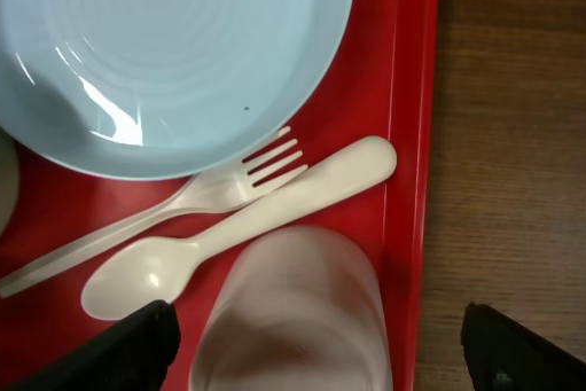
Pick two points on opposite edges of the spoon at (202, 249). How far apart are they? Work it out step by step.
Real size ≈ 15.9 cm
Opposite edges: (82, 304), (396, 161)
Apparent size = sqrt((396 - 82)^2 + (304 - 161)^2) = 345 px
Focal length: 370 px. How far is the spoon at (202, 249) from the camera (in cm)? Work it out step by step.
Depth = focal length * real size / apparent size = 370 * 15.9 / 345 = 17.1 cm
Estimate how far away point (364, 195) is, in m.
0.181
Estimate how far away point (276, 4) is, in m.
0.180
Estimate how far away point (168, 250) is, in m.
0.174
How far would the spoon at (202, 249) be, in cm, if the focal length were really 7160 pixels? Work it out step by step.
Depth = focal length * real size / apparent size = 7160 * 15.9 / 345 = 330.0 cm
